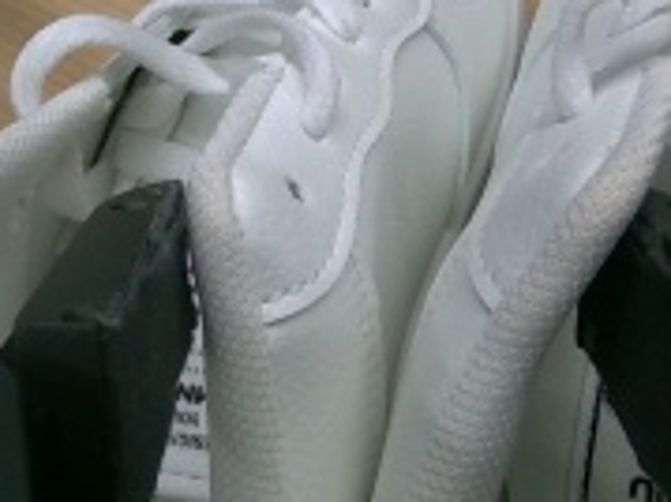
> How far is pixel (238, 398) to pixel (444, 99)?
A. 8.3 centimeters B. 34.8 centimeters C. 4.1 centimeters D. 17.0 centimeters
A
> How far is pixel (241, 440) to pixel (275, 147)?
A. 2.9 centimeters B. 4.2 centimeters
B
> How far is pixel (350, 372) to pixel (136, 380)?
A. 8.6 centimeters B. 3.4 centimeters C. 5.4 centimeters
B
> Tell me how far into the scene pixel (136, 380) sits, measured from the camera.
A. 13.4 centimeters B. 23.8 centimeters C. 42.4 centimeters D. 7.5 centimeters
D
